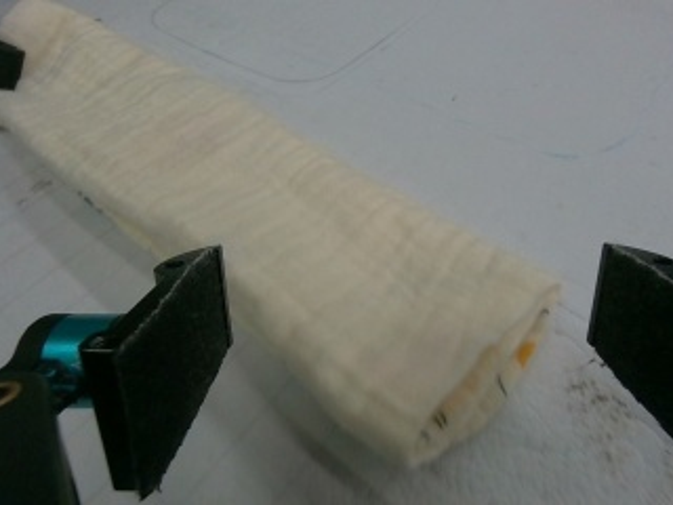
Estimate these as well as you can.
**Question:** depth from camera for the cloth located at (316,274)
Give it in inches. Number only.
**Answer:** 5.4

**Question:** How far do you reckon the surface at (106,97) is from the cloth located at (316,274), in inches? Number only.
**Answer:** 5.1

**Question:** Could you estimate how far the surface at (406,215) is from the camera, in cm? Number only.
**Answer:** 14.8

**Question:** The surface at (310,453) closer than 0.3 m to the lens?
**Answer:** yes

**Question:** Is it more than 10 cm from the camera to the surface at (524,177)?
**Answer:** yes

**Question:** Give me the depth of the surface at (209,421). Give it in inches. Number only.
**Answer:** 5.2

